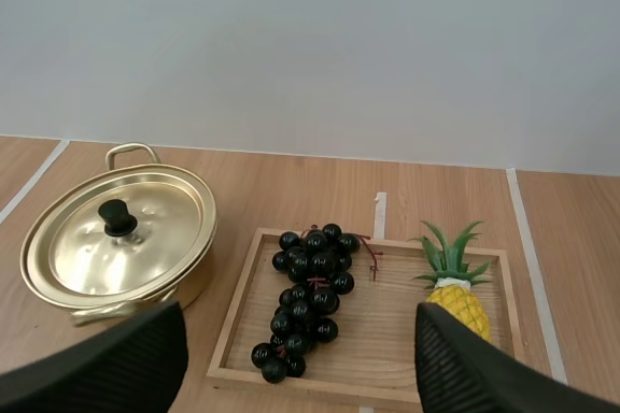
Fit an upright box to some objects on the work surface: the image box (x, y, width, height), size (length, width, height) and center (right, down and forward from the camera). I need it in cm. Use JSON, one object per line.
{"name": "gold metal pot", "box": [20, 143, 196, 182], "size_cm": [16.4, 16.3, 10.0], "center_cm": [-16.8, 3.7, 41.7]}

